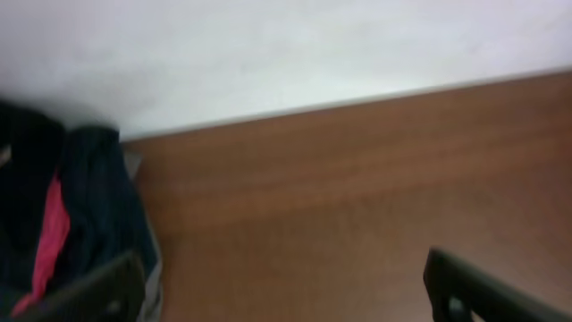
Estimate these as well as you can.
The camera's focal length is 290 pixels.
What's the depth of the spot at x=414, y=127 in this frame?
45.0 centimeters
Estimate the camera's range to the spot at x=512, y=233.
40.0 centimeters
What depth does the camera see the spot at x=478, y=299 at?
6.9 centimeters
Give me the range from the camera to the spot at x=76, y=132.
34.7 centimeters
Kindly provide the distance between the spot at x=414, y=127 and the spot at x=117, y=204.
42.7 centimeters
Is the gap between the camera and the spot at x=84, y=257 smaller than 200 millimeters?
no
